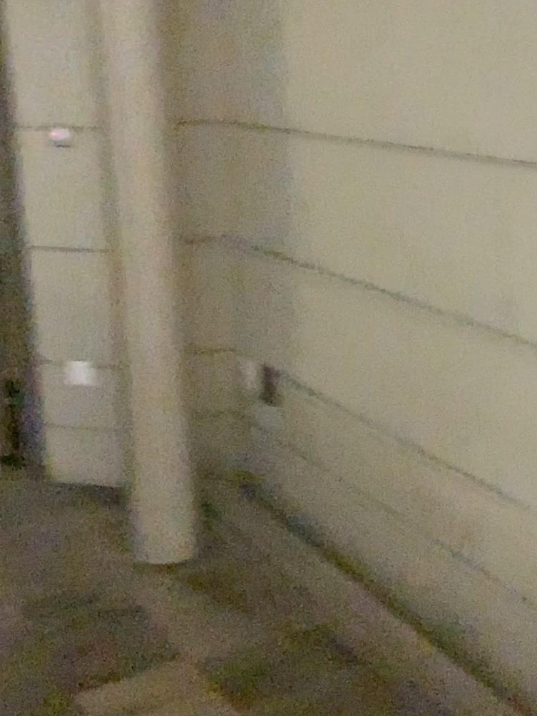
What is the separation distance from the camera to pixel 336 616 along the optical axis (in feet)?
9.65

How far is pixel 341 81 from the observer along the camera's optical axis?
9.64 feet

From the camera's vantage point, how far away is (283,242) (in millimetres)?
3375

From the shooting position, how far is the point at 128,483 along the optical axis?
3360 millimetres

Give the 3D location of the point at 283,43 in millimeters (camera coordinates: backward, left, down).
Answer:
(-3171, -41, -884)

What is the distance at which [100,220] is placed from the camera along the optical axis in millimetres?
3294

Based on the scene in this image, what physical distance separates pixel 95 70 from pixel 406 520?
4.96 feet

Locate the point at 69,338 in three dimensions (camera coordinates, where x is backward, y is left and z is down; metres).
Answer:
(-3.82, 0.66, -0.07)

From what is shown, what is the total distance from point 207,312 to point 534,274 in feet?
5.54

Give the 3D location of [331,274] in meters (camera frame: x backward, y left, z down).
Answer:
(-3.16, -0.18, -0.23)

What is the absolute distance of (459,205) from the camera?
8.49ft

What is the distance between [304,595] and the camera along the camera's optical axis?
10.2 ft

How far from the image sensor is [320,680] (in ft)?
9.03

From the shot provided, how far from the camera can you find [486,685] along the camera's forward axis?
9.30ft
